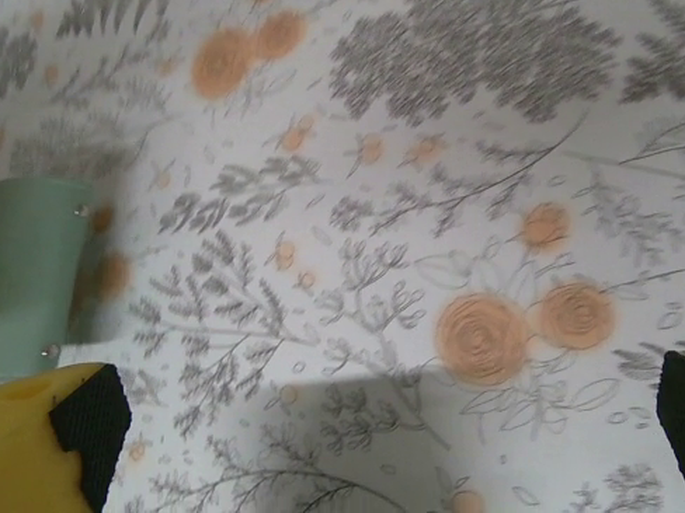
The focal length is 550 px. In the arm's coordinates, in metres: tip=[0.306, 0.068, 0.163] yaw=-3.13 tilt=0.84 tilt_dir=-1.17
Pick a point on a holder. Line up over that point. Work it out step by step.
Holder: pixel (17, 275)
Going straight down, the gripper lands at: (531, 365)
Gap right in the image ~ -0.244 m
Gap up in the image ~ 0.046 m
Image right, in the arm's axes = (cos(yaw), sin(yaw)) = (cos(-3.13), sin(-3.13)) = (-1.000, -0.012)
Image up, in the arm's axes = (-sin(yaw), cos(yaw)) = (0.012, -1.000)
Move = gap right * image right + gap up * image up = -0.244 * (-1.000, -0.012) + 0.046 * (0.012, -1.000) = (0.245, -0.043) m
New position = tip + move = (0.306, 0.068) + (0.245, -0.043) = (0.551, 0.025) m
Distance to move = sqrt(0.245**2 + (-0.043)**2) = 0.249 m
Lined up to begin with (within 0.02 m)? 0.249 >= 0.02, so no
